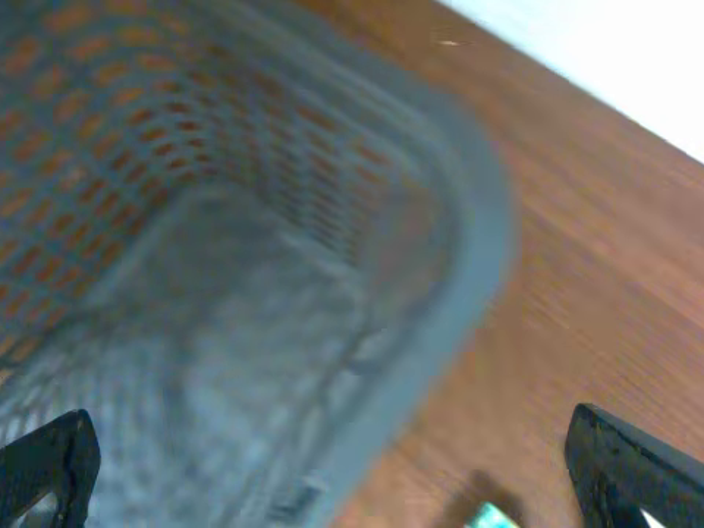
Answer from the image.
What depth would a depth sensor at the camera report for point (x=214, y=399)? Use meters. Close to 0.415 metres.
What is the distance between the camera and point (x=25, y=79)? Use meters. Depth: 0.271 metres.
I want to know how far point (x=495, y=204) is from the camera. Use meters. Close to 0.189 metres.
